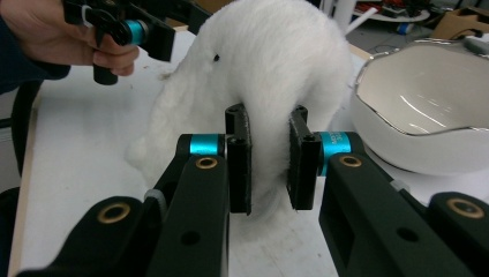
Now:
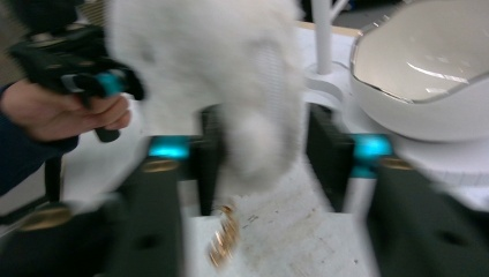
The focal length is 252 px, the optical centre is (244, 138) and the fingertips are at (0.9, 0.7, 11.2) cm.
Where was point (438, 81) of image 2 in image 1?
[422, 119]
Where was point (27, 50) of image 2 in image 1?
out of view
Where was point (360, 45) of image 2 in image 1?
[368, 67]
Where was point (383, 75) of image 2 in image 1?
[379, 100]
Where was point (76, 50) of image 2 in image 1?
out of view
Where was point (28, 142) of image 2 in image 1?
[21, 54]
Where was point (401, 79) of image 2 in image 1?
[392, 108]
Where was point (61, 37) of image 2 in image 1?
out of view
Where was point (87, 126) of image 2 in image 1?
[85, 60]
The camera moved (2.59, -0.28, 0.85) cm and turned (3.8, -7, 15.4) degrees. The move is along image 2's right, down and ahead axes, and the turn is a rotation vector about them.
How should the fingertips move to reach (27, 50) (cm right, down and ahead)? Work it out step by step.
In image 1: out of view, so can't triangulate
Depth by eye ≈ 19.2 cm
Right of the camera ≈ -16.7 cm
Down from the camera ≈ -6.8 cm
Offset = (right, down, depth) - fingertips = (-16.7, -6.8, 19.2) - (0.9, 0.7, 11.2) = (-17.6, -7.5, 8.0) cm
Between the fingers? no
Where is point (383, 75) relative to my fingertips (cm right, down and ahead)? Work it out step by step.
In image 1: (379, 100)
Lens distortion: small
Without the rotation = (379, 100) rotated by (-3.8, 7, -15.4) degrees = (405, 74)
Parallax in x = 405 - 383 = 22 px
Pixels from centre = 405 - 244 = 161 px
Depth = (focal length * move right - pixels from centre * move ahead) / parallax = (252 * 2.59 - 161 * 0.85) / 22 = (652.68 - 136.85) / 22 = 515.83 / 22 = 23.4 cm
Right of the camera = (x - centre x) * depth / focal length = (383 - 244) * 23.4 / 252 = 12.9 cm
Down from the camera = (y - centre y) * depth / focal length = (75 - 138) * 23.4 / 252 = -5.8 cm
Offset = (right, down, depth) - fingertips = (12.9, -5.8, 23.4) - (0.9, 0.7, 11.2) = (12.0, -6.5, 12.2) cm
Between the fingers? no
